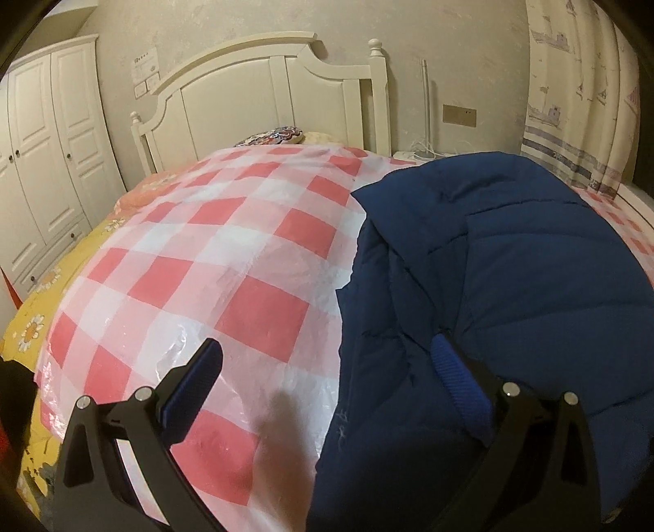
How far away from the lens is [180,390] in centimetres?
7.0

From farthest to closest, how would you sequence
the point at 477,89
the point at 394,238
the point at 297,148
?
1. the point at 477,89
2. the point at 297,148
3. the point at 394,238

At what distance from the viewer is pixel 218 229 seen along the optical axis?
0.789 feet

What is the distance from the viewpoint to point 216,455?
10.5cm

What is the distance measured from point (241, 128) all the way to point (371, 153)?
0.92 m

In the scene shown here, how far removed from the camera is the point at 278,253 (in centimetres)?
22.6

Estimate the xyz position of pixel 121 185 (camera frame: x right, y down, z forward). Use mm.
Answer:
(-1612, -661, 1420)

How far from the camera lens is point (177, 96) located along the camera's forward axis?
3.210ft

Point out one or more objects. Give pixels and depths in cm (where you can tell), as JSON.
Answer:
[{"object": "white wardrobe", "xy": [44, 155]}, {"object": "checked sheet", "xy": [213, 245], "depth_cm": 22.3}, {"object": "white headboard", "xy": [261, 94], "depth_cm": 97.3}, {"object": "curtain", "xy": [580, 94]}, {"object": "patterned cushion", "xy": [271, 136], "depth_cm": 85.5}, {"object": "jacket", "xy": [510, 266]}]

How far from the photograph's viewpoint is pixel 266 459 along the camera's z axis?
0.361ft

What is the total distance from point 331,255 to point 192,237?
0.15 meters

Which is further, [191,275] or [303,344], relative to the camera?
[191,275]

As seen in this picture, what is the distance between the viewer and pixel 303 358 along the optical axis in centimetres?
16.6

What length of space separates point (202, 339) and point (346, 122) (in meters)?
1.14

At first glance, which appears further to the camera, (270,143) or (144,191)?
(144,191)

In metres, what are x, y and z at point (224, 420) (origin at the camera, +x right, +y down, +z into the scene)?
(-0.060, 0.088, 0.121)

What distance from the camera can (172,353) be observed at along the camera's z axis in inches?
5.70

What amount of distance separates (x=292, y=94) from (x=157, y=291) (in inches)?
44.65
